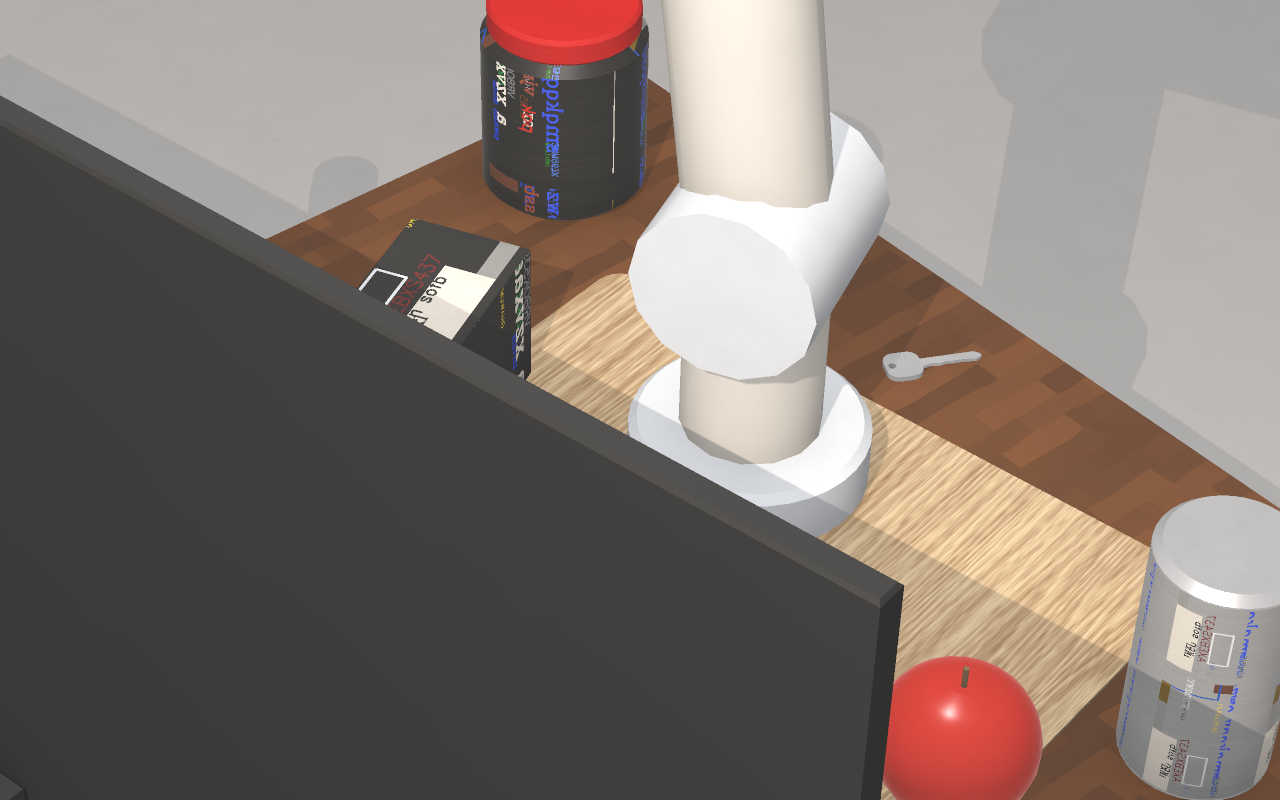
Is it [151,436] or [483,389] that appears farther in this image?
[151,436]

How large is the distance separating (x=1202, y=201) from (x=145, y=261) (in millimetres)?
2171

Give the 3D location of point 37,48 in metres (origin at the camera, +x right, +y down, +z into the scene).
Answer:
(-0.605, -0.353, 2.870)

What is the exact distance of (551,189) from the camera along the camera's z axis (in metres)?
1.489

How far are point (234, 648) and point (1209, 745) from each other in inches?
23.01

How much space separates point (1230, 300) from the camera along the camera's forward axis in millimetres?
2598

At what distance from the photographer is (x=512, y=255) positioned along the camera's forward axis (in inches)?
53.37

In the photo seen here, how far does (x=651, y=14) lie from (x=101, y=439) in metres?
2.280

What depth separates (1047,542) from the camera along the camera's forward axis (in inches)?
52.21

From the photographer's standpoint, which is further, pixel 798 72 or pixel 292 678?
pixel 798 72

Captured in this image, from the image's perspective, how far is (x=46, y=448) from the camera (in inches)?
28.36

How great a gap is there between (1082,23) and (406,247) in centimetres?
171.0

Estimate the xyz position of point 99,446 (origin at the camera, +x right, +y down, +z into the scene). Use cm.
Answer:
(-13.3, 1.1, 70.2)

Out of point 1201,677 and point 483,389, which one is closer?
point 483,389

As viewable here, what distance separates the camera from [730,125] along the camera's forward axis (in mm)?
1193

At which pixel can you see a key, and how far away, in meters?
[915,366], 1.419 meters

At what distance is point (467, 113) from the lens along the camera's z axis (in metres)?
2.799

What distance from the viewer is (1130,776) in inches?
48.01
